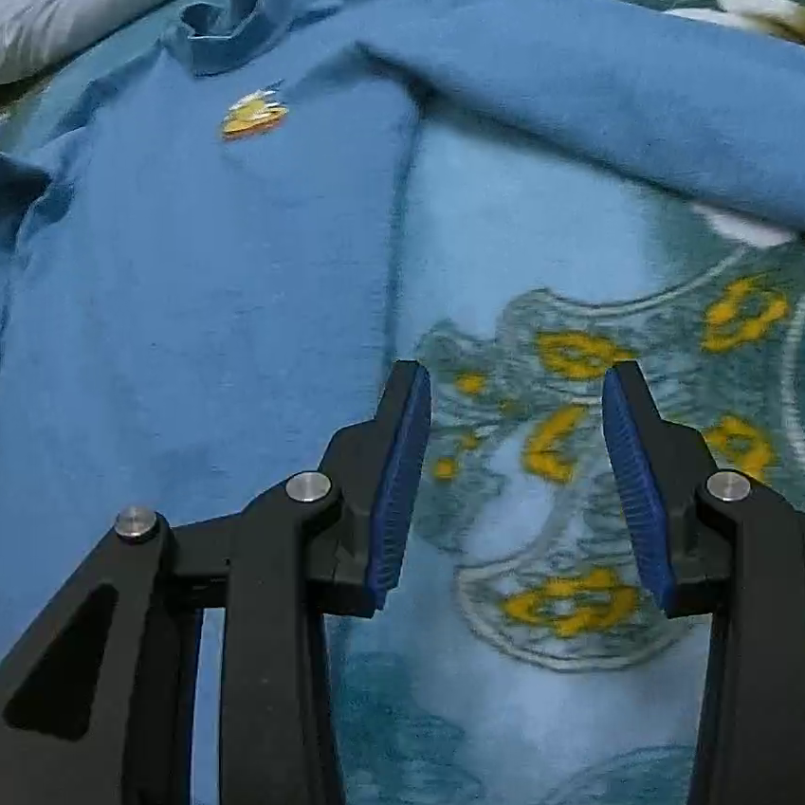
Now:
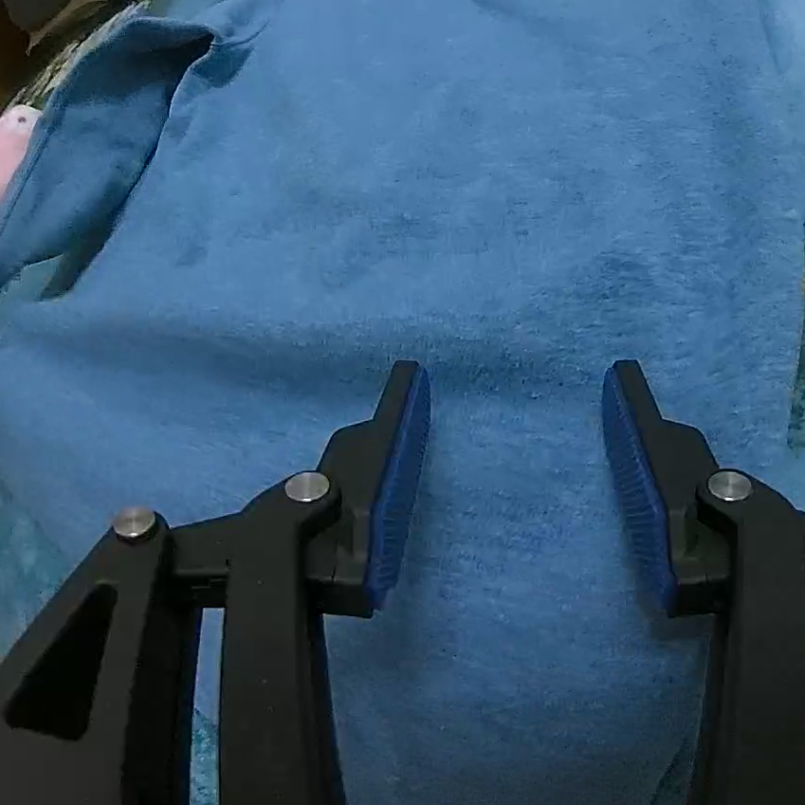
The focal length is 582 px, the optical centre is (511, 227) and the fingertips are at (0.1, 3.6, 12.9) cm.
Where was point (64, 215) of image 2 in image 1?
out of view
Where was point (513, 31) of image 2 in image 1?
[240, 185]
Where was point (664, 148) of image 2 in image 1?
[306, 288]
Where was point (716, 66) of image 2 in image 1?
[353, 217]
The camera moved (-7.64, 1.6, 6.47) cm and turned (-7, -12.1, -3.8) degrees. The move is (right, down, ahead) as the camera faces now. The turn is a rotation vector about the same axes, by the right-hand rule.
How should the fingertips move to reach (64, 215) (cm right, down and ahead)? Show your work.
In image 1: out of view, so can't triangulate
Depth by eye ≈ 22.7 cm
Right of the camera ≈ -22.3 cm
Down from the camera ≈ -0.6 cm
Offset = (right, down, depth) - fingertips = (-22.3, -0.6, 22.7) - (0.1, 3.6, 12.9) = (-22.4, -4.2, 9.8) cm
Would closing now pinch that exact spot? no
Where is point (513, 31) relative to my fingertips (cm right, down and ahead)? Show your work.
In image 1: (240, 185)
Lens distortion: too large to triangulate
Depth by eye ≈ 21.4 cm
Right of the camera ≈ 0.1 cm
Down from the camera ≈ -7.5 cm
Offset = (right, down, depth) - fingertips = (0.1, -7.5, 21.4) - (0.1, 3.6, 12.9) = (0.0, -11.1, 8.5) cm
Would closing now pinch that exact spot? no
